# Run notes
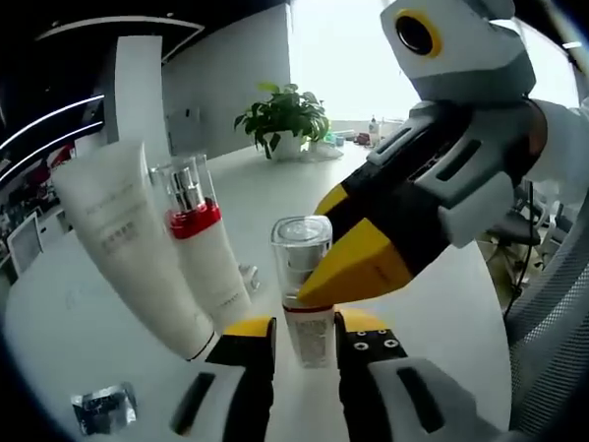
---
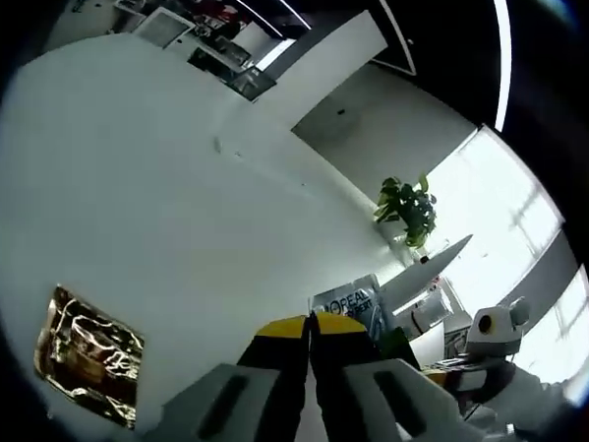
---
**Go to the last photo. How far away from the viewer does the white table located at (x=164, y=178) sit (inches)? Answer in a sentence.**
Seen from the camera, the white table located at (x=164, y=178) lies at a depth of 6.9 inches.

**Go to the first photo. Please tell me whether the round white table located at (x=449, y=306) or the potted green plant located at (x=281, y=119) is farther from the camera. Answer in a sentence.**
Of the two, the round white table located at (x=449, y=306) and the potted green plant located at (x=281, y=119), the farther is the potted green plant.

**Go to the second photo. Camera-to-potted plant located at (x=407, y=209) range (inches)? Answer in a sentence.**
The depth of the potted plant located at (x=407, y=209) is 33.3 inches.

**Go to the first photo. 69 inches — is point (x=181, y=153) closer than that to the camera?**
Nope

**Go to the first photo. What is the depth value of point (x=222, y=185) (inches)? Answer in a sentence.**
The camera sees point (x=222, y=185) at a depth of 24.2 inches.

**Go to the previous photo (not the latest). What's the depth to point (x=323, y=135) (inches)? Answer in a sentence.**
The distance between the lens and point (x=323, y=135) is 33.7 inches.

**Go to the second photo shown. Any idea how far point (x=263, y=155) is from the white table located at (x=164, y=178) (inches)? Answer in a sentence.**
distance from point (x=263, y=155) to the white table located at (x=164, y=178) is roughly 11.0 inches

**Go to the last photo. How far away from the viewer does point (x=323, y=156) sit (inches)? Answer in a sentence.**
Relative to the camera, point (x=323, y=156) sits at a depth of 121.6 inches.

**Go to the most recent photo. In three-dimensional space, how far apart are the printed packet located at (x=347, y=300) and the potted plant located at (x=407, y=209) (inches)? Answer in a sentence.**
The distance separating the printed packet located at (x=347, y=300) and the potted plant located at (x=407, y=209) is roughly 33.3 inches.

